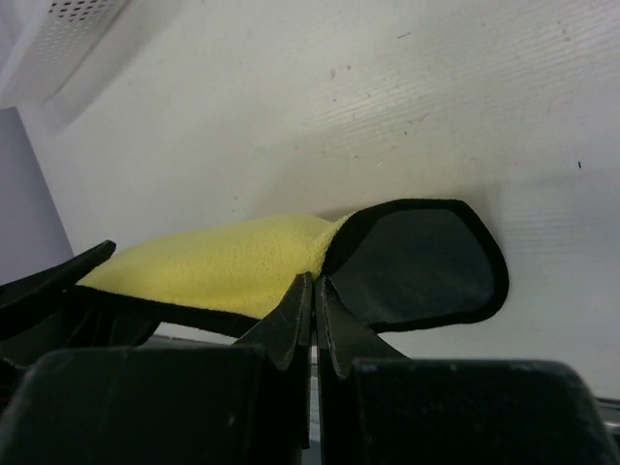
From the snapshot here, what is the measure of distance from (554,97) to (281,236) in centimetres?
18.7

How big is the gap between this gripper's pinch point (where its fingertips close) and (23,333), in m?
0.14

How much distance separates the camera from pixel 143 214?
524 mm

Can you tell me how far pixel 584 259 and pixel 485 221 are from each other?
6.4 cm

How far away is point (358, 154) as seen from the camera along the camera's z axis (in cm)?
31.0

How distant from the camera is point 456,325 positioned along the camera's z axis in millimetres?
307

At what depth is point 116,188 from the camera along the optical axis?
54.4cm

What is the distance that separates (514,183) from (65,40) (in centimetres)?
47.5

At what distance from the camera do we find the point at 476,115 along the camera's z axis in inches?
9.92

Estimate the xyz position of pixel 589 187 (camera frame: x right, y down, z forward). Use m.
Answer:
(0.165, -0.031, 0.228)

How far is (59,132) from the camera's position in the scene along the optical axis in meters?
0.59

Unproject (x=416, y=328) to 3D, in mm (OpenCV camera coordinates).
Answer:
(83, 76, 320)

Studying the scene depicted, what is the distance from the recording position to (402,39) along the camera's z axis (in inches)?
10.37

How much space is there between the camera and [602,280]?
239 mm

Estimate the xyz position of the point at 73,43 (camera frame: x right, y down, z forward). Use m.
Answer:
(-0.281, -0.224, 0.432)

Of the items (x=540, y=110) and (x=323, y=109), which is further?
(x=323, y=109)

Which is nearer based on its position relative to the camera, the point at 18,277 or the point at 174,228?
the point at 174,228

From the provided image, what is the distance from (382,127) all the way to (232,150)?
0.17 metres

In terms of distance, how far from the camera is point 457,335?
308mm

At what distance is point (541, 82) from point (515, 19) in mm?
40

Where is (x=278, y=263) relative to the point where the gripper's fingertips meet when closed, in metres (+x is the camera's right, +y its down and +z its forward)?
(-0.015, -0.007, 0.008)

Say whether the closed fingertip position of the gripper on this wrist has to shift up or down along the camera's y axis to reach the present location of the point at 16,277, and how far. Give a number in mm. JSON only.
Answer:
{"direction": "down", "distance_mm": 51}

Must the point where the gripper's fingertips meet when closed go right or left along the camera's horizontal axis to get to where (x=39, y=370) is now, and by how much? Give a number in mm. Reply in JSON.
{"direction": "left", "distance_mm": 24}

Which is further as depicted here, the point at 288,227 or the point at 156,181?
the point at 156,181

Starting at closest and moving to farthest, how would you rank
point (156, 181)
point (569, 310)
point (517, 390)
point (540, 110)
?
point (517, 390) → point (540, 110) → point (569, 310) → point (156, 181)

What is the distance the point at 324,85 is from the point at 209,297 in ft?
0.70

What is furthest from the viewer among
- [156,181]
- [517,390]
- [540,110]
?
[156,181]
